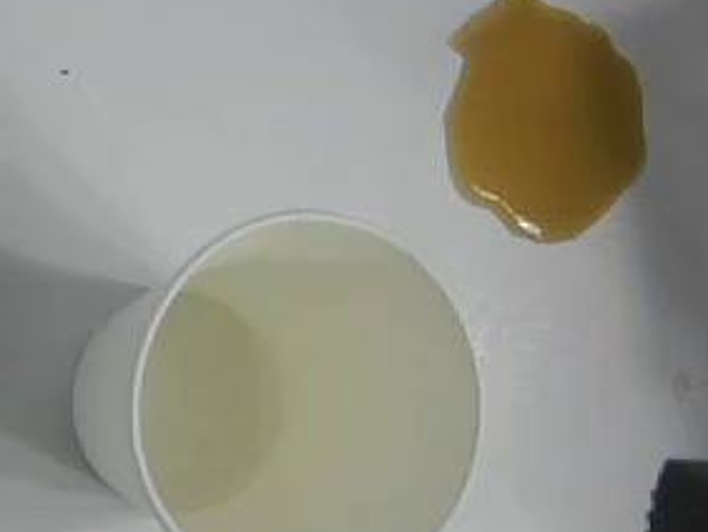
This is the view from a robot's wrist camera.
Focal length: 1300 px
### So how far away from us is pixel (53, 530) in this picture? No need to be exact.
Roughly 29 cm

### Guess how far pixel (360, 355) is from the lens. No need to be exact.
Roughly 29 cm

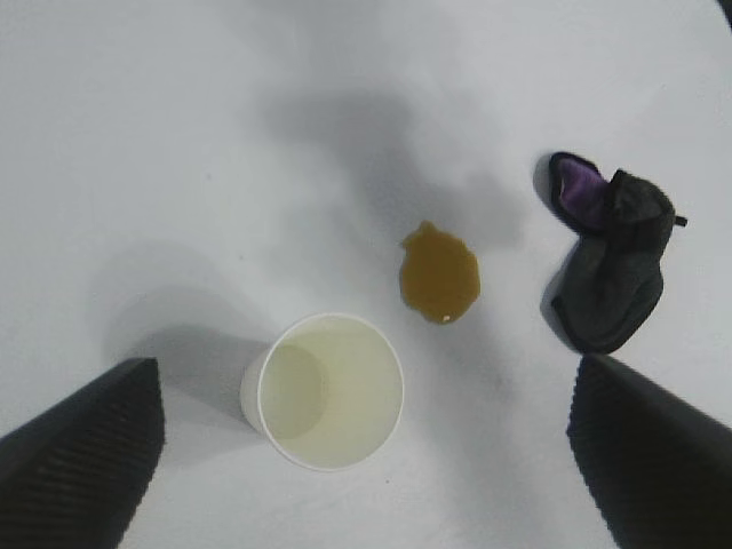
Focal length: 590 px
### So how far away from us is pixel (430, 310) in this picture? No need to be exact.
Roughly 38 cm

### Guess how far pixel (310, 487) is from the lens. No need to be exact.
Roughly 33 cm

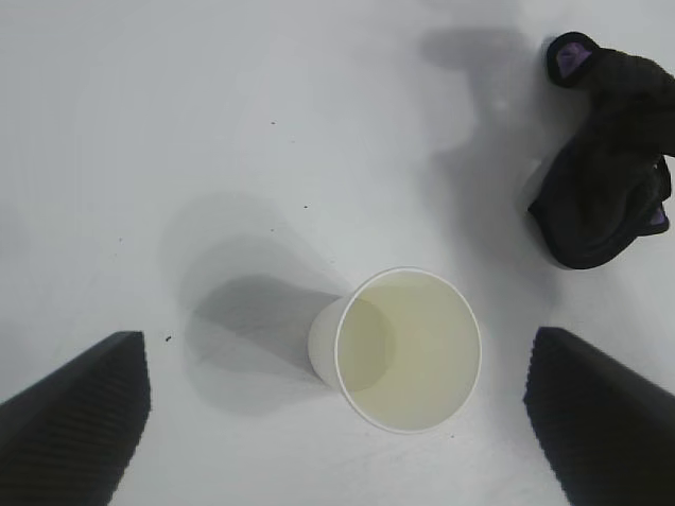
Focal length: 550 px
### So how far away from us is pixel (351, 250) in this picture? No need to be exact.
Roughly 31 cm

### Guess how far pixel (317, 179) is from the lens. No need to be exact.
Roughly 31 cm

